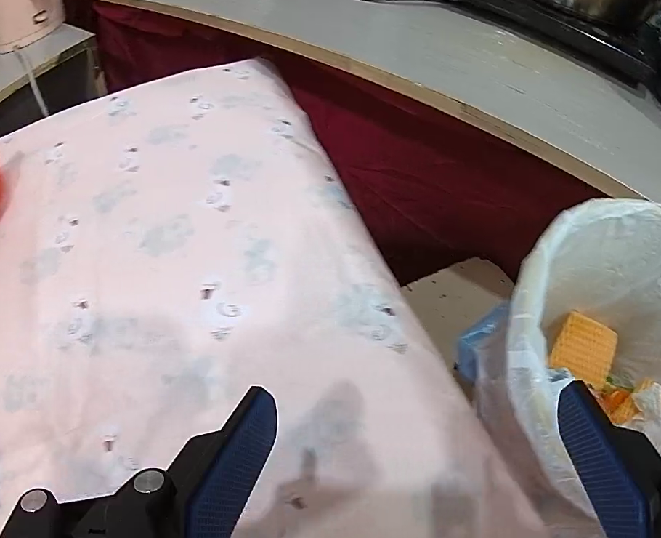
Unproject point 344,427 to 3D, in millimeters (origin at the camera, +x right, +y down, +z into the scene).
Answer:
(5, 78, 210)

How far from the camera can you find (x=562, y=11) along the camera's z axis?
419mm

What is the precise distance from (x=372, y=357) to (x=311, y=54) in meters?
0.305

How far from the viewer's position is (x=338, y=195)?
0.309m

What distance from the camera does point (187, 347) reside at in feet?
0.781

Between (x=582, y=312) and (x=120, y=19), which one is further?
(x=120, y=19)

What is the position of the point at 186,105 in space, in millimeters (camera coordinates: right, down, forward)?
(-134, -143, 370)

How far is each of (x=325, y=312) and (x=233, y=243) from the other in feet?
0.256

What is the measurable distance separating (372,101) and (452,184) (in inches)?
5.54

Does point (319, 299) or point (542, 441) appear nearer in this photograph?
point (542, 441)

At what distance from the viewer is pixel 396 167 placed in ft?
1.838

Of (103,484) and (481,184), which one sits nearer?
(103,484)

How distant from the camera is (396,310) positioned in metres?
0.251

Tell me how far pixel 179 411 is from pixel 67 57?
0.618m

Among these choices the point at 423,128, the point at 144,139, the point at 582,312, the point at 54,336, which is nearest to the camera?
the point at 54,336

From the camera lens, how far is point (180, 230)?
28.6cm

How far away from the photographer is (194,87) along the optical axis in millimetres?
388

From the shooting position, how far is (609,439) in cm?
7.5

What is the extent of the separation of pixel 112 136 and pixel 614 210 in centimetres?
41.2

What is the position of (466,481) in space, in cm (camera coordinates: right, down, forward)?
(6.2, 10.4, 19.2)

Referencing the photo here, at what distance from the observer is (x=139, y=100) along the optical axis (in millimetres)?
380

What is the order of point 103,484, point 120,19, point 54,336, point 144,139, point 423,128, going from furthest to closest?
point 120,19 > point 423,128 > point 144,139 > point 54,336 > point 103,484

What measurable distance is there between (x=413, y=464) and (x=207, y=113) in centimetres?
31.5
